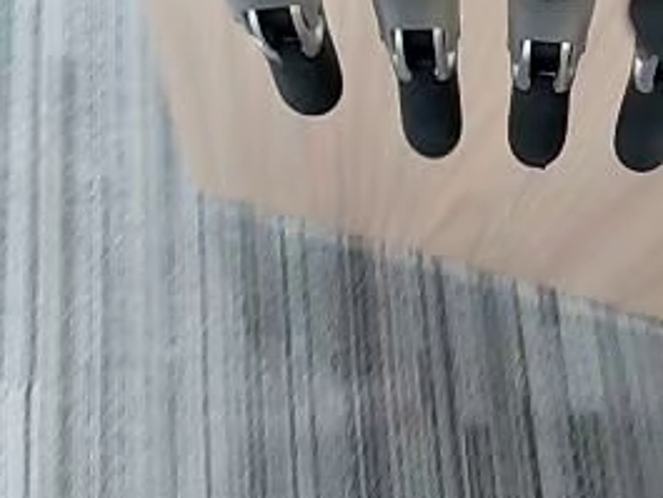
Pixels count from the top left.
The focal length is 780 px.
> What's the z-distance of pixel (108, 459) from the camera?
It's about 56 centimetres away.
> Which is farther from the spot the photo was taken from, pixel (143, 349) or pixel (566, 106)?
That would be pixel (143, 349).
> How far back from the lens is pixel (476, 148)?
It's about 44 centimetres away.
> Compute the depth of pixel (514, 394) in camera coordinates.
59 centimetres, roughly.
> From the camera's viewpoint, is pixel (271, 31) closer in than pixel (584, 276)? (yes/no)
Yes
